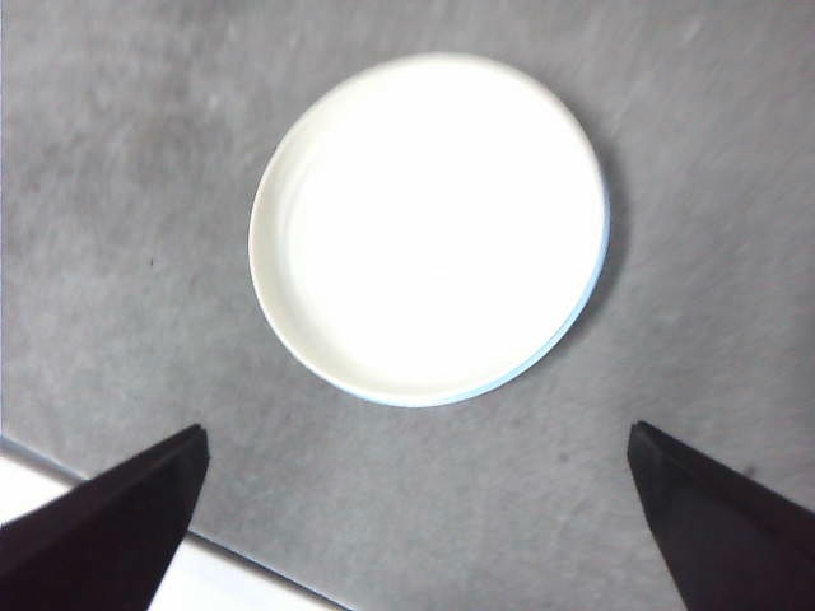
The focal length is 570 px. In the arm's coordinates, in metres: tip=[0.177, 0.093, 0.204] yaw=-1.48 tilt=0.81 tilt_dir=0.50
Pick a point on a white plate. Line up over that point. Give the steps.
White plate: pixel (427, 223)
Going straight down, the gripper lands at: (562, 486)
Gap right in the picture ~ -0.066 m
Gap up in the picture ~ 0.153 m
Picture right, in the arm's axes = (cos(yaw), sin(yaw)) = (cos(-1.48), sin(-1.48)) = (0.091, -0.996)
Picture up, in the arm's axes = (-sin(yaw), cos(yaw)) = (0.996, 0.091)
Move = gap right * picture right + gap up * picture up = -0.066 * (0.091, -0.996) + 0.153 * (0.996, 0.091) = (0.146, 0.080) m
Goal = tip + move = (0.177, 0.093) + (0.146, 0.080) = (0.323, 0.173) m
Length of the move = sqrt(0.146**2 + 0.080**2) = 0.166 m
Lined up to begin with (within 0.02 m)? 0.166 >= 0.02, so no
